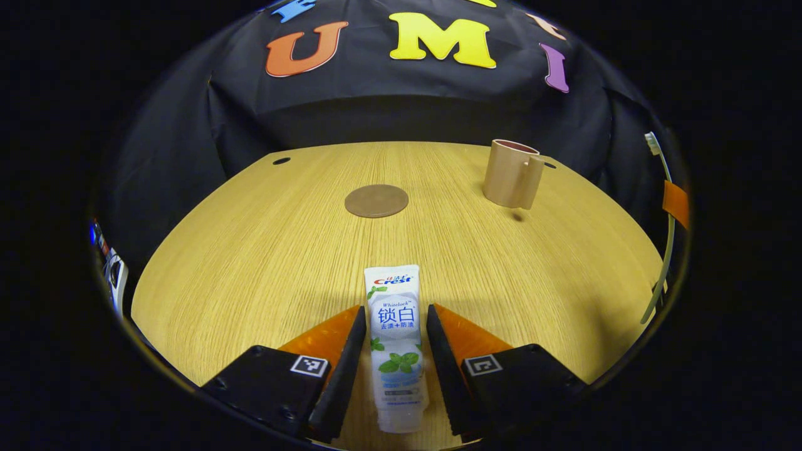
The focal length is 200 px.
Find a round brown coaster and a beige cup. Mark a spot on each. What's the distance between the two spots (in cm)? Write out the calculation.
Round brown coaster: pixel (374, 201), depth ≈ 28.0 cm
Beige cup: pixel (514, 173), depth ≈ 23.4 cm
Difference in the image plane ≈ 20.1 cm
Depth difference = 28.0 - 23.4 = 4.6 cm
Total distance = √(difference in the image plane² + depth difference²) = √(20.1² + 4.6²) = 20.6 cm
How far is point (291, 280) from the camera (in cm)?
16.7
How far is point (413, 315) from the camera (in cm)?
13.2
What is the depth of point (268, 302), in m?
0.143
